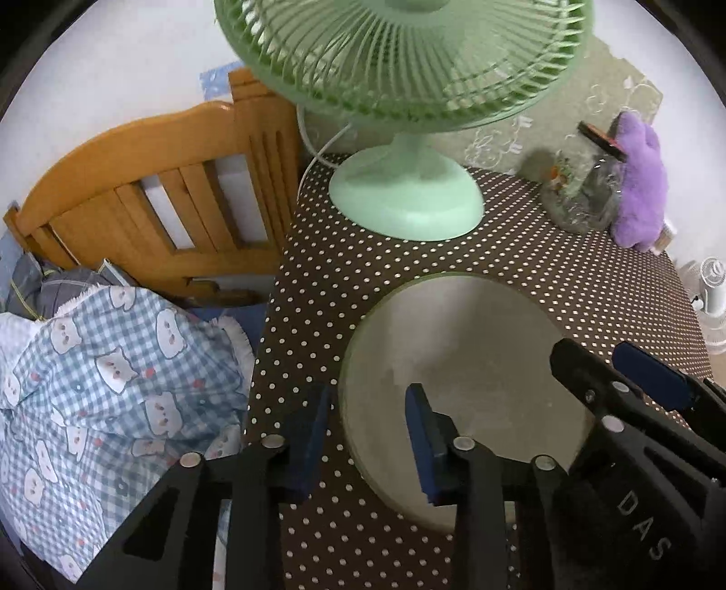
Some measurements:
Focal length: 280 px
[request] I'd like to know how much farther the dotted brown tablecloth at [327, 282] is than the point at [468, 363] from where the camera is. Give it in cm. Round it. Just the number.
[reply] 7
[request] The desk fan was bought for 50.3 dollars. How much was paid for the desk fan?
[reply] The desk fan cost 50.3 dollars.
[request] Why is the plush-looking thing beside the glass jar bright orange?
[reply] It's purple, not orange.
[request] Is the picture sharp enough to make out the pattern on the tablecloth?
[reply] Yes, the image is clear enough to see the small pale dots on the dark cloth.
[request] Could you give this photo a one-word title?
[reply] Tabletop
